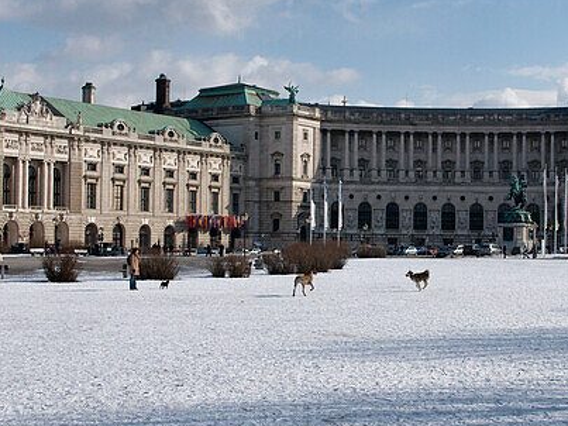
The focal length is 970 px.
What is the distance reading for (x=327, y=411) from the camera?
9905mm

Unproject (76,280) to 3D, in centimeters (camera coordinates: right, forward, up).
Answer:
(-771, 3699, -253)

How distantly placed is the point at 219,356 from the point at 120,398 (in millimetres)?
3473

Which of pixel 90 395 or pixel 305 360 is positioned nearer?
pixel 90 395

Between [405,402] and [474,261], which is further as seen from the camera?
[474,261]

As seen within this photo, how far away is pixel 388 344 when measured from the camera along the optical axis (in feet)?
51.1

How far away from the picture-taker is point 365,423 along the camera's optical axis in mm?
9260

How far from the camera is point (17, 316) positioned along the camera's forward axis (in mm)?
20974

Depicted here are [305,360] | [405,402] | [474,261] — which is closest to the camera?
[405,402]

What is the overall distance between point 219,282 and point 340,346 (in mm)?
20093

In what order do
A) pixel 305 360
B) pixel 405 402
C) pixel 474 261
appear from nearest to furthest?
pixel 405 402
pixel 305 360
pixel 474 261

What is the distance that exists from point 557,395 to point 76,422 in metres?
5.16

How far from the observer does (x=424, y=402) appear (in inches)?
408

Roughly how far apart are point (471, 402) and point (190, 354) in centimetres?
518

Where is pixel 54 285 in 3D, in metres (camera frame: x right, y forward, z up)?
(-7.88, 34.15, -2.53)

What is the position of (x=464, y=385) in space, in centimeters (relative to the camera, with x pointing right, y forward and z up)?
(216, 1142, -207)

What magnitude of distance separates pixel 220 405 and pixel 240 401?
12.1 inches

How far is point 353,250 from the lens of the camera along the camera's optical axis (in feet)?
253

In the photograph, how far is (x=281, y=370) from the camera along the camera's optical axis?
41.8 feet

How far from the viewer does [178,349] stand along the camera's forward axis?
14926mm

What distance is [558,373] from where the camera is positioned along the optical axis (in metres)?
12.2

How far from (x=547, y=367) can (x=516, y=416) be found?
3481 mm
